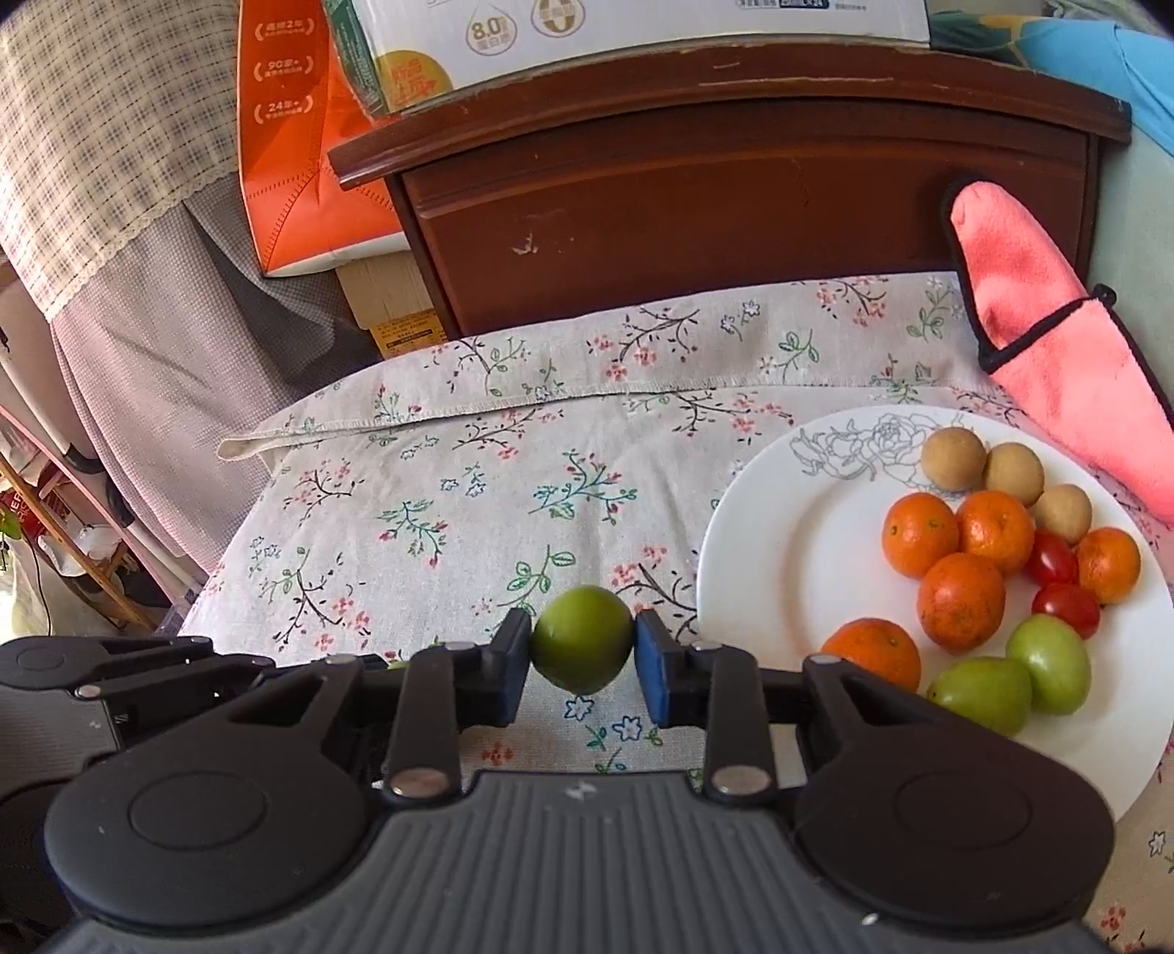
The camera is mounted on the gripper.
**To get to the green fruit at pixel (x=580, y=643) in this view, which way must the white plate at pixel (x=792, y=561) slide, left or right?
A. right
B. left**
B

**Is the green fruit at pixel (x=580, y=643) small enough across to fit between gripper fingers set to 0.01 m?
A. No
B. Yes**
A

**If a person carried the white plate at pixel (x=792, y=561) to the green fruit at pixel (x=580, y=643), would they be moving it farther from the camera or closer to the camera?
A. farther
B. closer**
B

